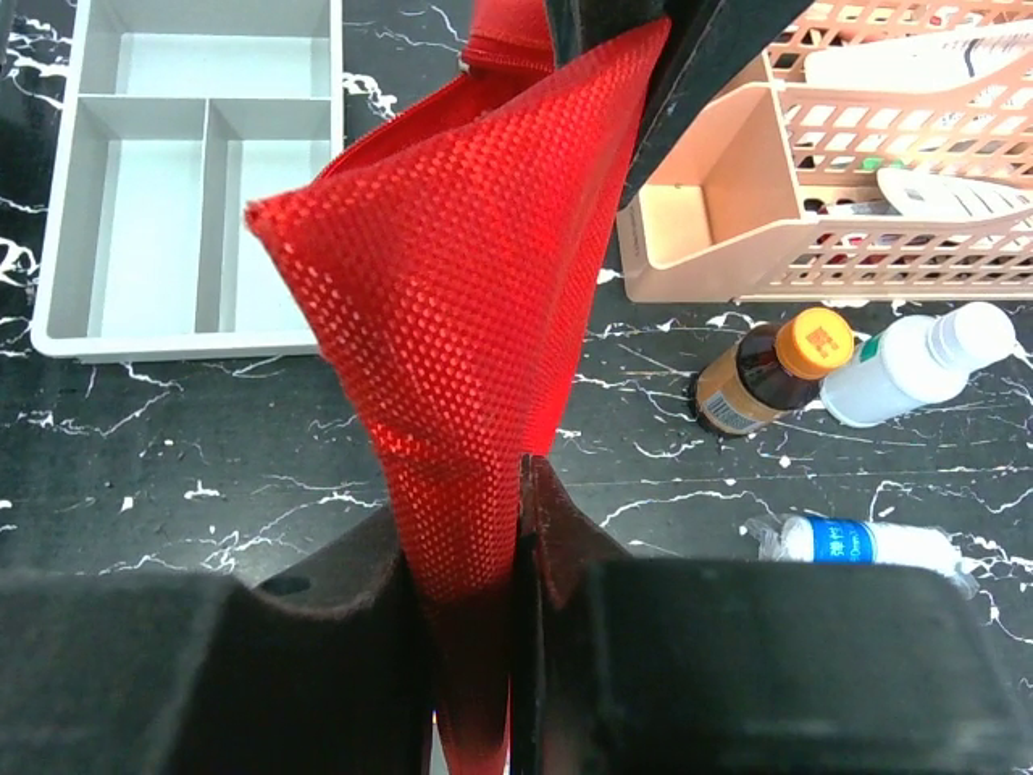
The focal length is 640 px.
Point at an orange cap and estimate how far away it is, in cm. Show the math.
Location: (815, 339)
Edges: (781, 363), (847, 323)
Size in the image = √((847 − 781)² + (363 − 323)²) = 77 px
Real size ≈ 3.3 cm
Distance = focal length × real size ÷ size in the image = 640 × 3.3 ÷ 77 = 27.4 cm
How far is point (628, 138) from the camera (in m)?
0.10
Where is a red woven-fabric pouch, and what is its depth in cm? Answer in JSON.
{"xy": [439, 257], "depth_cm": 6.2}
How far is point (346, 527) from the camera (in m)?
0.32
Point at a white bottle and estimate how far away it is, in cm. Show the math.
Location: (924, 359)
Edges: (902, 318), (931, 402)
Size in the image = √((931 − 902)² + (402 − 318)²) = 89 px
Real size ≈ 4.4 cm
Distance = focal length × real size ÷ size in the image = 640 × 4.4 ÷ 89 = 31.6 cm
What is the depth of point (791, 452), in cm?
36.3
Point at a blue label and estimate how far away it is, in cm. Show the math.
Location: (841, 540)
Edges: (814, 540), (872, 540)
Size in the image = 872 − 814 = 58 px
Real size ≈ 3.0 cm
Distance = focal length × real size ÷ size in the image = 640 × 3.0 ÷ 58 = 33.1 cm
